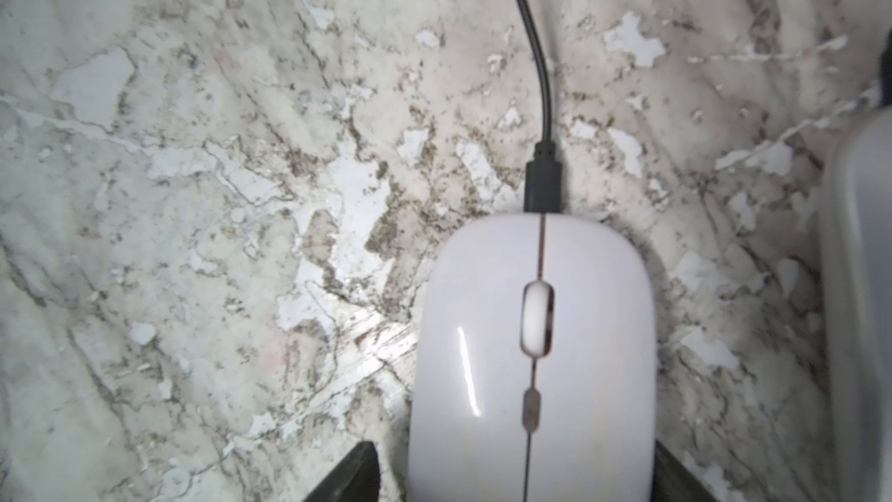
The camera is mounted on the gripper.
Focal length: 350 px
In the gripper's frame of reference, is the wireless mouse at 535,361 up or down from the jaws' axis, and how much?
3.7 cm up
teleop check: sideways distance from claw to the wireless mouse at 535,361?
0.8 cm to the right
